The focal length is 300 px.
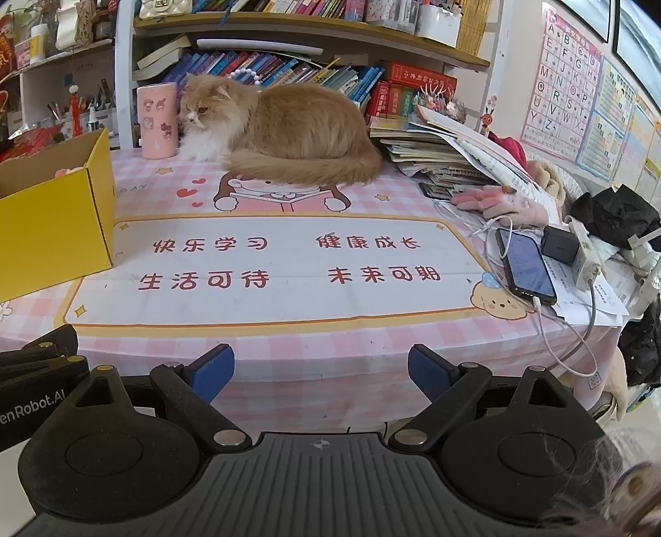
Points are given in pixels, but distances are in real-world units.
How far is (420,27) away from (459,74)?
0.351 meters

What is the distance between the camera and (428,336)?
274 millimetres

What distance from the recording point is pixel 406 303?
1.004 feet

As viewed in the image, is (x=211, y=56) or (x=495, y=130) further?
(x=495, y=130)

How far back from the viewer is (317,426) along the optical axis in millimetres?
279

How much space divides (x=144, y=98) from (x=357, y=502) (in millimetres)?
679

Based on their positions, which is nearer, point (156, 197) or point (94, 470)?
point (94, 470)

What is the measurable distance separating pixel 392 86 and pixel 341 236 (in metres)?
0.619

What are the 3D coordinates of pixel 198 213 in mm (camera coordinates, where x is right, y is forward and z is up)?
(-164, 394, 84)

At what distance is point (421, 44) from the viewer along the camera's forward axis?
58.0cm

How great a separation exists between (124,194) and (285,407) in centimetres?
41.5

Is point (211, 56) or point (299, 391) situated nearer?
point (299, 391)

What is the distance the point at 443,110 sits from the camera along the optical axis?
70.6 cm

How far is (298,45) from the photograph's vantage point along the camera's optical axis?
23.79 inches

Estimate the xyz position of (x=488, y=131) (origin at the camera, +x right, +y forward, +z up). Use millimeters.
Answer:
(479, 714, 405)

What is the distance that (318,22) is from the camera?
0.533m

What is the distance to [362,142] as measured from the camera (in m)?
0.554
